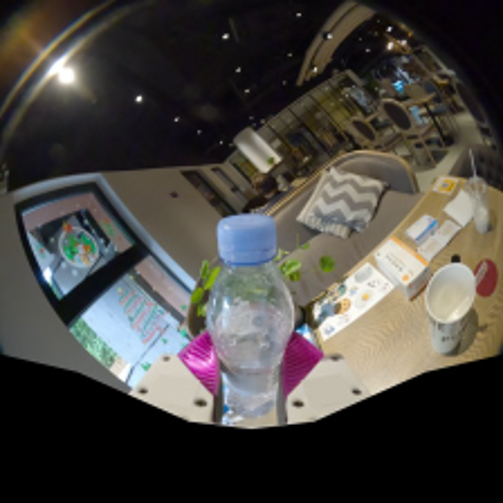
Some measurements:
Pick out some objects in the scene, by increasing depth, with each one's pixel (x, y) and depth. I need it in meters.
1. white tissue box: [409, 272], 0.289 m
2. printed paper placemat: [367, 286], 0.427 m
3. grey sofa: [400, 196], 0.867 m
4. grey chevron pillow: [342, 203], 1.061 m
5. white pendant lamp: [250, 142], 4.494 m

